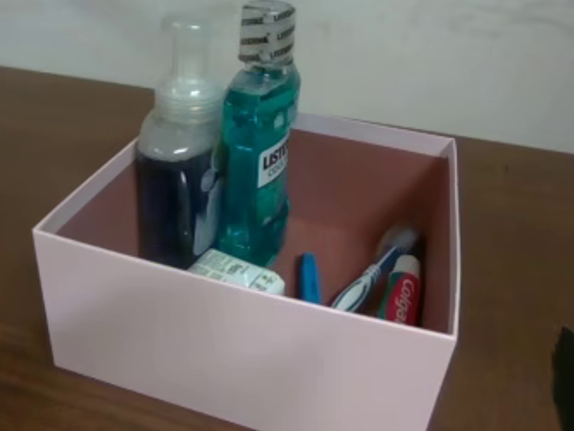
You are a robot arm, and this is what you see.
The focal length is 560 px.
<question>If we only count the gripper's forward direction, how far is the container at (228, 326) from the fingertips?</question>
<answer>12.2 cm.</answer>
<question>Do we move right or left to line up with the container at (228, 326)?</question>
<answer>Pretty sure it's left.</answer>
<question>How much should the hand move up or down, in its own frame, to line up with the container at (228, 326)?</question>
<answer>Shift 9.7 cm down.</answer>
